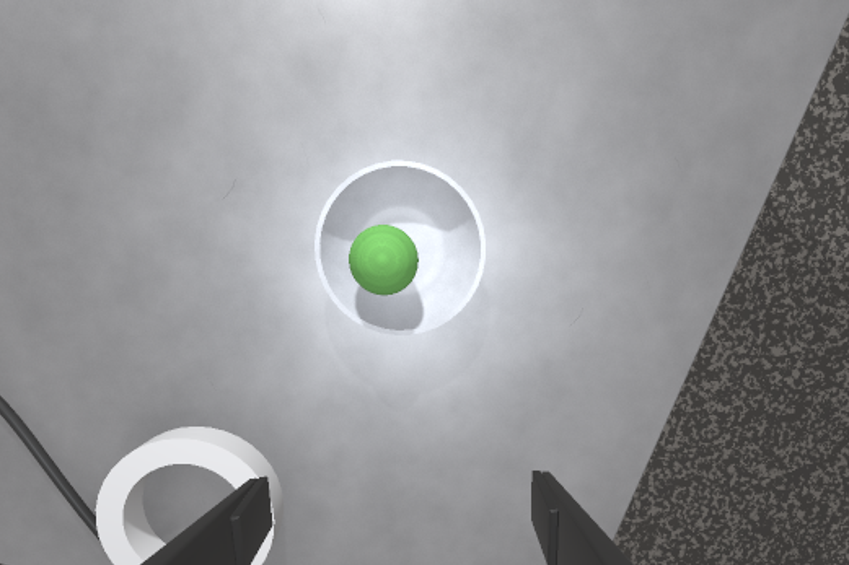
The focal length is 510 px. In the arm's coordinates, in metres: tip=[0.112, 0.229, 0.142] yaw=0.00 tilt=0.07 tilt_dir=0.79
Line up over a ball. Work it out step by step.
Ball: pixel (383, 259)
Spot straight below the gripper: (405, 363)
Offset right in the picture ≈ -0.009 m
Offset up in the picture ≈ 0.065 m
Picture right, in the arm's axes = (cos(yaw), sin(yaw)) = (cos(0.00), sin(0.00)) = (1.000, 0.000)
Picture up, in the arm's axes = (-sin(yaw), cos(yaw)) = (0.000, 1.000)
Move = offset right · picture right + offset up · picture up = -0.009 · (1.000, 0.000) + 0.065 · (0.000, 1.000) = (-0.009, 0.065) m
Target = tip + move = (0.112, 0.229) + (-0.009, 0.065) = (0.103, 0.294) m
Length of the move = √((-0.009)² + 0.065²) = 0.066 m
Lined up before moving (within 0.02 m)? 0.066 ≥ 0.02, so no
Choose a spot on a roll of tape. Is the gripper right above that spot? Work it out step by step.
Roll of tape: pixel (176, 446)
Spot straight below the gripper: (405, 363)
Offset right in the picture ≈ -0.140 m
Offset up in the picture ≈ -0.041 m
Picture right, in the arm's axes = (cos(yaw), sin(yaw)) = (cos(0.00), sin(0.00)) = (1.000, 0.000)
Picture up, in the arm's axes = (-sin(yaw), cos(yaw)) = (0.000, 1.000)
Move = offset right · picture right + offset up · picture up = -0.140 · (1.000, 0.000) + (-0.041) · (0.000, 1.000) = (-0.140, -0.041) m
Target = tip + move = (0.112, 0.229) + (-0.140, -0.041) = (-0.028, 0.188) m
Length of the move = √((-0.140)² + (-0.041)²) = 0.146 m
Lined up (within 0.02 m)? 0.146 ≥ 0.02, so no
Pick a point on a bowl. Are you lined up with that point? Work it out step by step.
Bowl: pixel (432, 230)
Spot straight below the gripper: (405, 363)
Offset right in the picture ≈ 0.019 m
Offset up in the picture ≈ 0.083 m
Picture right, in the arm's axes = (cos(yaw), sin(yaw)) = (cos(0.00), sin(0.00)) = (1.000, 0.000)
Picture up, in the arm's axes = (-sin(yaw), cos(yaw)) = (0.000, 1.000)
Move = offset right · picture right + offset up · picture up = 0.019 · (1.000, 0.000) + 0.083 · (0.000, 1.000) = (0.019, 0.083) m
Target = tip + move = (0.112, 0.229) + (0.019, 0.083) = (0.131, 0.312) m
Length of the move = √(0.019² + 0.083²) = 0.085 m
Lined up (within 0.02 m)? 0.085 ≥ 0.02, so no
